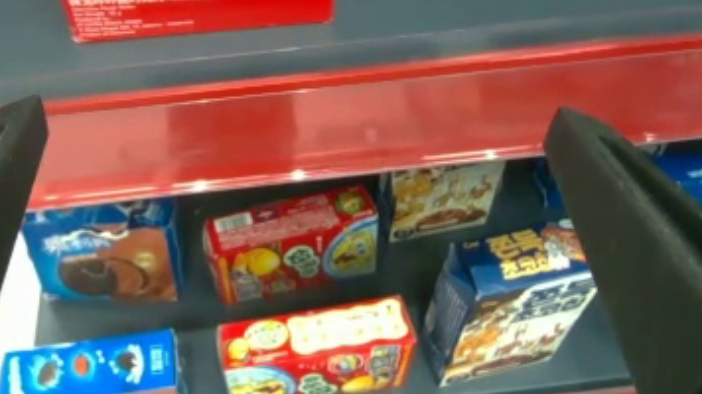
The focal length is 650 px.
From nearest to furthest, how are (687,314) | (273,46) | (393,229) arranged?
(687,314) → (273,46) → (393,229)

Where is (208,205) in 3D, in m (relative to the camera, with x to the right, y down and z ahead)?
(-0.130, 0.008, 0.575)

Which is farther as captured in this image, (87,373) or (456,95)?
(87,373)

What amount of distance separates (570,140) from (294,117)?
4.59 inches

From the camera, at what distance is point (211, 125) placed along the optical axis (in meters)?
0.218

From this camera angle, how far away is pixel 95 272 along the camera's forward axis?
553 mm

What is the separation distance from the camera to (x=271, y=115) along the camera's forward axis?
0.221 meters

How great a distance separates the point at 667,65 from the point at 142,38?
7.24 inches

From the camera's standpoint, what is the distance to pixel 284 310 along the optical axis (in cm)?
58.9

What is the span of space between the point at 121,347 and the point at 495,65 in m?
0.367

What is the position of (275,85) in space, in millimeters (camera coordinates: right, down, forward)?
(-26, -38, 214)

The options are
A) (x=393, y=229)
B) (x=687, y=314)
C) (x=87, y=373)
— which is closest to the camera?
(x=687, y=314)

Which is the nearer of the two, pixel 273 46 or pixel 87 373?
pixel 273 46

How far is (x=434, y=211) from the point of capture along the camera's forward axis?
24.08 inches

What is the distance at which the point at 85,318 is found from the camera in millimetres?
567

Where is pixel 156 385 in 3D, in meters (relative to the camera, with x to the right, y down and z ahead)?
(-0.142, 0.138, 0.462)

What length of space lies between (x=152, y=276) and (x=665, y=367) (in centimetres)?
51.9

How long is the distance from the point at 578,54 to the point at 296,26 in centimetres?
9.7

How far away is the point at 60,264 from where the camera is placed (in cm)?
54.1

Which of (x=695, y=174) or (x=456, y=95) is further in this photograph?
(x=695, y=174)

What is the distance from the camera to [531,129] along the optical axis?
0.246 m

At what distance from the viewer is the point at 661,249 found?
100mm
